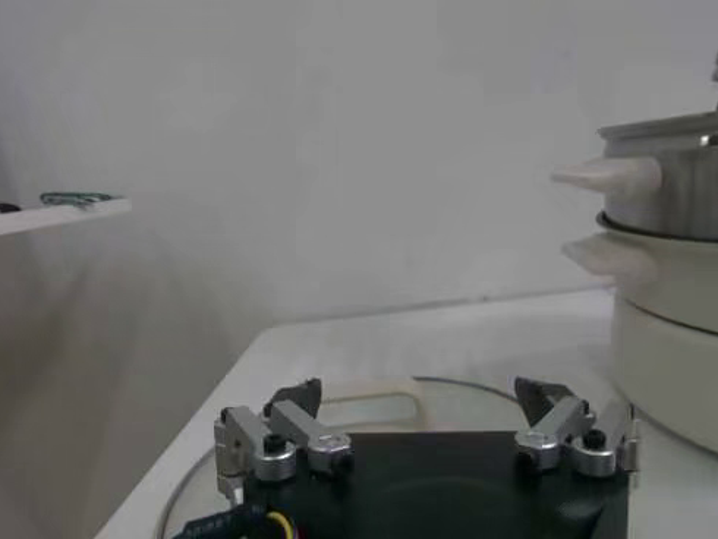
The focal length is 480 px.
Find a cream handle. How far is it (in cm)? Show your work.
Location: (626, 176)
Edge pixels: (553, 176), (661, 176)
Apparent size = 661 - 553 = 108 px
True size: about 7.5 cm
Distance = focal length * true size / apparent size = 480 * 7.5 / 108 = 33.3 cm
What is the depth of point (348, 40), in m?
0.626
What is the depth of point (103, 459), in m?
0.776
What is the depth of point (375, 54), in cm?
63.0
